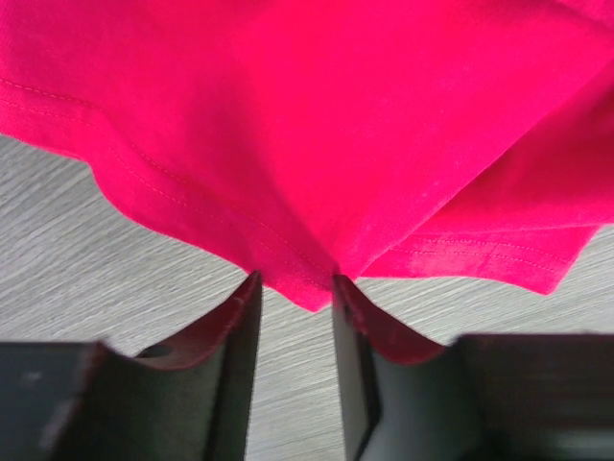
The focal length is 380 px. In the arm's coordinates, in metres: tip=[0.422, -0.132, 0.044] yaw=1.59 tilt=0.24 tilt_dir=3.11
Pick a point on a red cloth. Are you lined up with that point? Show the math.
Red cloth: pixel (308, 141)
Where the gripper would land: (299, 273)
Offset right in the image ≈ 0.004 m
Offset up in the image ≈ 0.052 m
Image right, in the arm's axes = (cos(yaw), sin(yaw)) = (cos(1.59), sin(1.59)) = (-0.019, 1.000)
Image up, in the arm's axes = (-sin(yaw), cos(yaw)) = (-1.000, -0.019)
Move = offset right · image right + offset up · image up = 0.004 · (-0.019, 1.000) + 0.052 · (-1.000, -0.019) = (-0.052, 0.003) m
Goal = tip + move = (0.422, -0.132) + (-0.052, 0.003) = (0.370, -0.129) m
Length of the move = √((-0.052)² + 0.003²) = 0.052 m
Lined up (within 0.02 m)? 0.052 ≥ 0.02, so no
